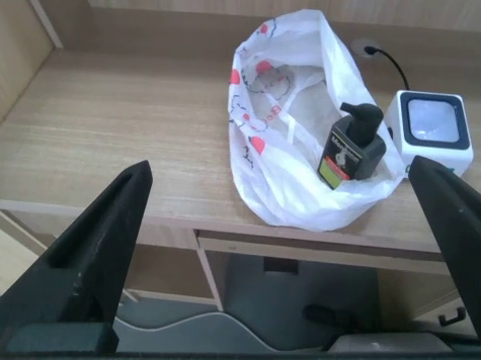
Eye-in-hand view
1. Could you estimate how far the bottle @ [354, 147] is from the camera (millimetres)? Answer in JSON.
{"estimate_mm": 375}
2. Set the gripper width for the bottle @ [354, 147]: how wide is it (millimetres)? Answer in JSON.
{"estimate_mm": 65}
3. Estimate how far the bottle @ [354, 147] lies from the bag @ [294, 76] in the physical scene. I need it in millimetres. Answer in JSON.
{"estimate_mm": 238}
